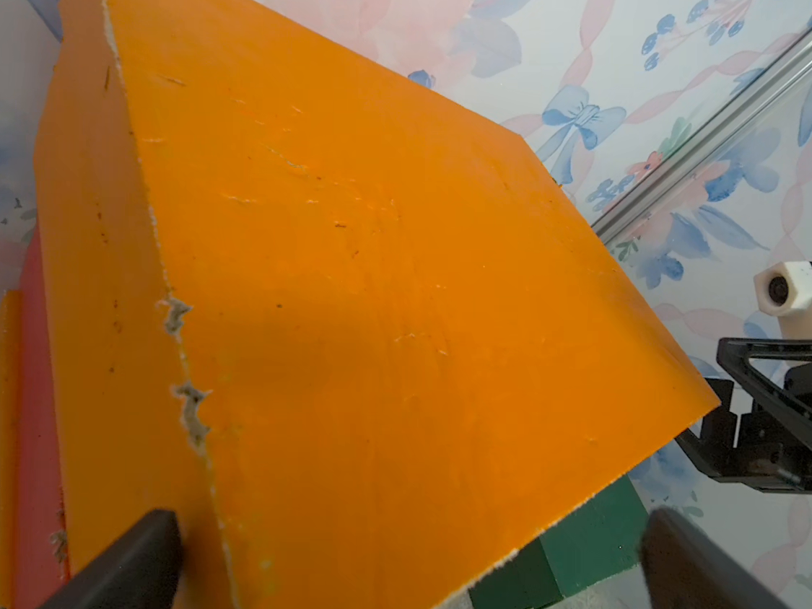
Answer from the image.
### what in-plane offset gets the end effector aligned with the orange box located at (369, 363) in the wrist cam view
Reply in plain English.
1.3 cm left and 0.1 cm up to line up with the orange box located at (369, 363).

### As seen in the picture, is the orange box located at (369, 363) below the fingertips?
No.

